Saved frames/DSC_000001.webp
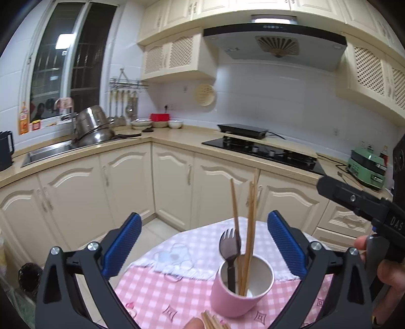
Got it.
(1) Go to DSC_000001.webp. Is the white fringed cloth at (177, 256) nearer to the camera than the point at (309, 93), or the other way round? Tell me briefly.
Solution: Looks like the white fringed cloth at (177, 256).
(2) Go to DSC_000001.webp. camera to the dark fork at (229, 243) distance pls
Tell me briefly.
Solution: Approximately 19.5 cm.
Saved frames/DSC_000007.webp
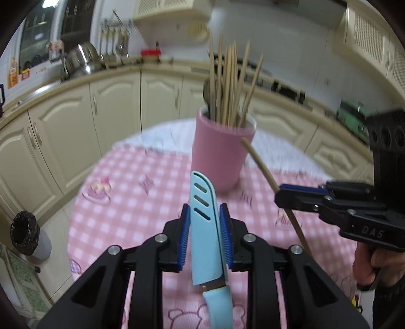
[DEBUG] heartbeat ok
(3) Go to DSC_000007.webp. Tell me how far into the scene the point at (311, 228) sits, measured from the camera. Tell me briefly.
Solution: Roughly 20.7 cm from the viewpoint.
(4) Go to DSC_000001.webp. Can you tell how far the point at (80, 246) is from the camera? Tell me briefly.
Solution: Close to 73.3 cm.
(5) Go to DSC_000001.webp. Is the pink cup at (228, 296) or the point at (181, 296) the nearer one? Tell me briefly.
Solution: The pink cup at (228, 296) sits closer.
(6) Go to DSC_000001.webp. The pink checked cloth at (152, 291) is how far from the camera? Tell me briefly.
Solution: Looks like 21.3 cm.
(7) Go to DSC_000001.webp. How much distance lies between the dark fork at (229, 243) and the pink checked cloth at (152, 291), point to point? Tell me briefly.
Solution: Somewhere around 18.3 cm.
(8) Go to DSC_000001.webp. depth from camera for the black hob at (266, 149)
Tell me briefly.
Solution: It's 87.2 cm away.
